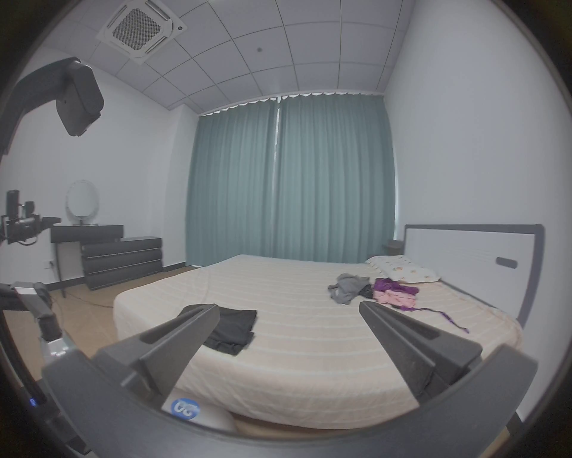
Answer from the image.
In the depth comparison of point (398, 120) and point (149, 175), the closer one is point (398, 120).
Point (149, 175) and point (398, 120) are 3.8m apart.
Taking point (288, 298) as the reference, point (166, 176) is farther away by 1.2m.
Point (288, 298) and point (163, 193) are 2.5m apart.
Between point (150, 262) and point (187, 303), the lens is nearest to point (187, 303).
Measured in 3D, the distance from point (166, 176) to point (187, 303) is 2.3m.
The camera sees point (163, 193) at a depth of 2.0m.
